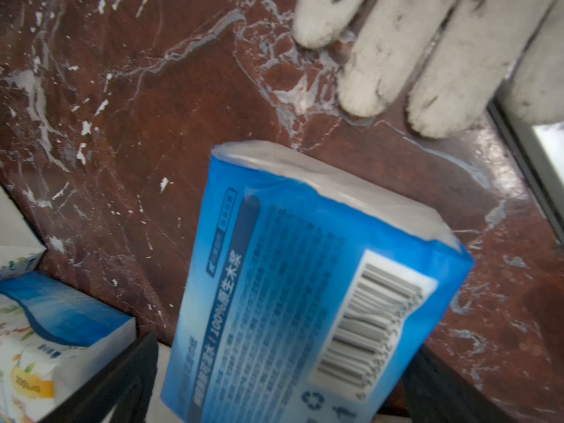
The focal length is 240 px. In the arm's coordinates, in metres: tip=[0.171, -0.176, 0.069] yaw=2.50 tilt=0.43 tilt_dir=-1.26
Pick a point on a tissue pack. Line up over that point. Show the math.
Tissue pack: at (33, 337)
Spot straight below the gripper: (314, 273)
Gap right in the picture ≈ -0.196 m
Gap up in the picture ≈ -0.054 m
Picture right, in the arm's axes = (cos(yaw), sin(yaw)) = (cos(2.50), sin(2.50)) = (-0.801, 0.598)
Picture up, in the arm's axes = (-sin(yaw), cos(yaw)) = (-0.598, -0.801)
Move = gap right × picture right + gap up × picture up = -0.196 × (-0.801, 0.598) + (-0.054) × (-0.598, -0.801) = (0.189, -0.074) m
Target = tip + move = (0.171, -0.176) + (0.189, -0.074) = (0.360, -0.250) m
Distance to move = √(0.189² + (-0.074)²) = 0.203 m
Lined up before the move (within 0.02 m)? 0.203 ≥ 0.02, so no
